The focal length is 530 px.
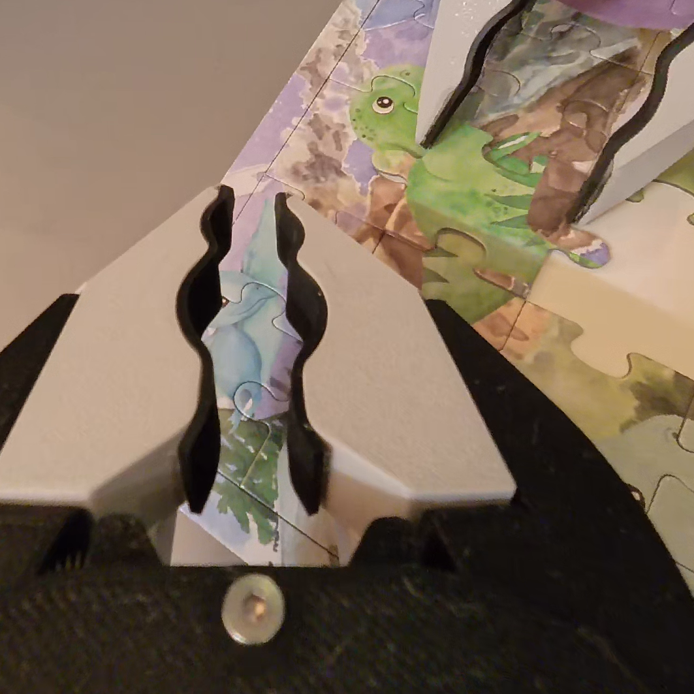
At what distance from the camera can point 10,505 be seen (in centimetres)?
6.2

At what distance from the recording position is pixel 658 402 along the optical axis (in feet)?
0.547

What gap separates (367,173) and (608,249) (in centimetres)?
7.8

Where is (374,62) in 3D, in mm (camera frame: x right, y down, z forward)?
(10, -108, 185)

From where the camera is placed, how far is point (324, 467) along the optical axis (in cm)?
7.6

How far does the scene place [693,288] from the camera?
171 mm

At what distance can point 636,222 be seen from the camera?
174mm

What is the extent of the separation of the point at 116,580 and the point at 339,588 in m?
0.022

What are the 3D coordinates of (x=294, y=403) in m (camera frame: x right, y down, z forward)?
(-0.008, 0.007, 0.079)

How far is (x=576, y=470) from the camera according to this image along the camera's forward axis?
77 millimetres

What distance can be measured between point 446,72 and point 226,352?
0.357ft

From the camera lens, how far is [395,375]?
0.085m

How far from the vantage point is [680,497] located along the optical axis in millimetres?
163

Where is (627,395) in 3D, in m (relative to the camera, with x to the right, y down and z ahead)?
(0.076, 0.010, 0.167)

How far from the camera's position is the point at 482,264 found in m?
0.173
